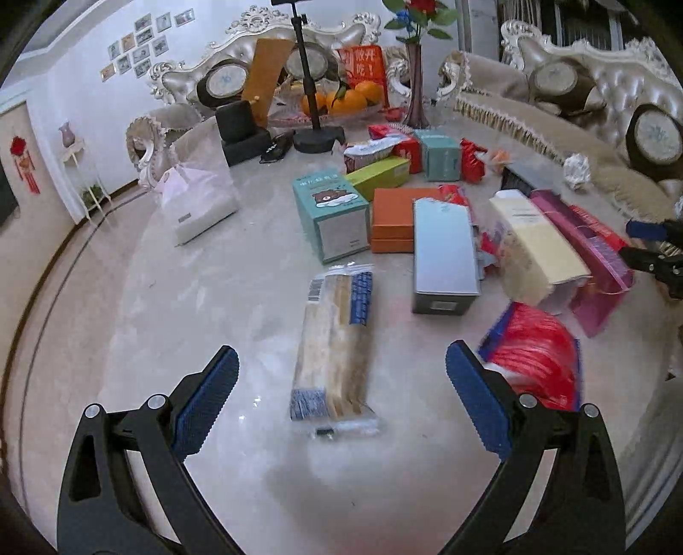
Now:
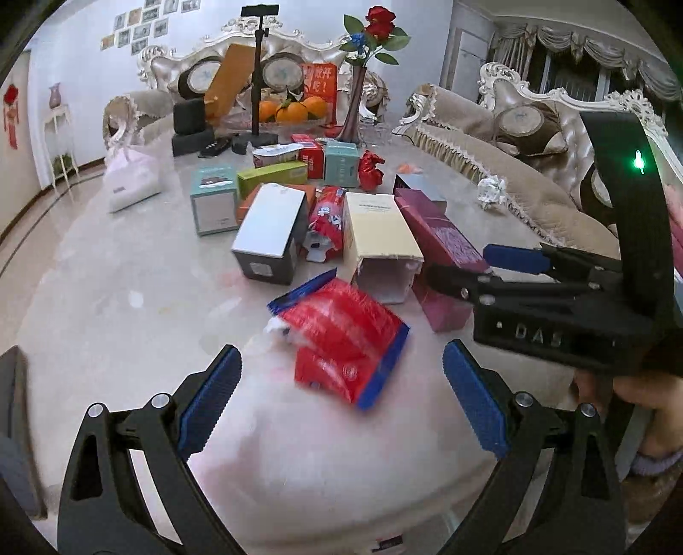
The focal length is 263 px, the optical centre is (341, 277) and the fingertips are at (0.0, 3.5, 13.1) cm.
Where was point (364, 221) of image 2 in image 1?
[533, 238]
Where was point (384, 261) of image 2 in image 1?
[566, 283]
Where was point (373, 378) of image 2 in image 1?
[576, 402]
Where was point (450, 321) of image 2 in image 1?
[601, 323]
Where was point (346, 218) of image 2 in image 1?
[504, 232]
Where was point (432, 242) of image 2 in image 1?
[590, 255]
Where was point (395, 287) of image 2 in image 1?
[556, 299]
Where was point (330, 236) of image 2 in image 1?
[489, 251]
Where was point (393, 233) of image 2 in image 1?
[561, 248]
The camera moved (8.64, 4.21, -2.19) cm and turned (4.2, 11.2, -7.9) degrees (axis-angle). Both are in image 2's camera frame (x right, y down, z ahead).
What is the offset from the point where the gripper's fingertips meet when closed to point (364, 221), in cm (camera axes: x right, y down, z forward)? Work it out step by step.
In image 1: (533, 238)
Lens distortion: too large to triangulate
Depth ≈ 19.4 cm
Right of the camera = (x − centre x) × depth ÷ focal length = (364 − 341) × 19.4 ÷ 263 = 1.7 cm
Down from the camera = (y − centre y) × depth ÷ focal length = (221 − 277) × 19.4 ÷ 263 = -4.1 cm
Offset = (right, down, depth) − fingertips = (1.7, -4.1, 19.4) − (0.0, 3.5, 13.1) = (1.7, -7.6, 6.3) cm
Would the fingertips close on that exact spot? no
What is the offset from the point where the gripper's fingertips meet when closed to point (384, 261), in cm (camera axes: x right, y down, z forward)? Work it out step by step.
In image 1: (566, 283)
Lens distortion: too large to triangulate
Depth ≈ 17.1 cm
Right of the camera = (x − centre x) × depth ÷ focal length = (384 − 341) × 17.1 ÷ 263 = 2.8 cm
Down from the camera = (y − centre y) × depth ÷ focal length = (261 − 277) × 17.1 ÷ 263 = -1.0 cm
Offset = (right, down, depth) − fingertips = (2.8, -1.0, 17.1) − (0.0, 3.5, 13.1) = (2.8, -4.5, 4.0) cm
Would the fingertips close on that exact spot? no
